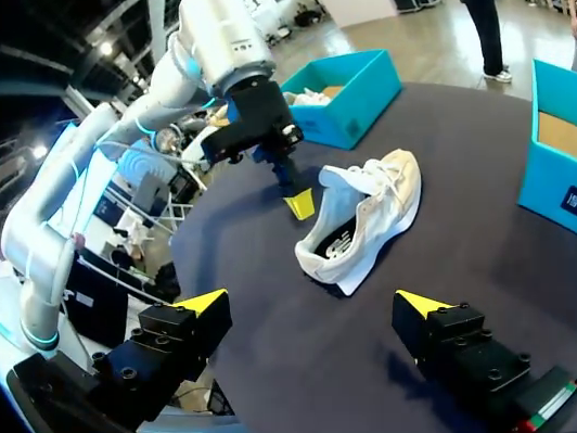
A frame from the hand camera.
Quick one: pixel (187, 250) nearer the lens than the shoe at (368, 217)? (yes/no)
No.
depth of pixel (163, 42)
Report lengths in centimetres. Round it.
386 cm.
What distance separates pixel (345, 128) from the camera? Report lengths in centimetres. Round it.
50 cm.
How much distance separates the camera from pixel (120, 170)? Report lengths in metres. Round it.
2.57 m.
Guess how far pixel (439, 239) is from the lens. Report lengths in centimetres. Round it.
31 cm.
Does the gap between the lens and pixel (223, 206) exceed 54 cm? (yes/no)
Yes.
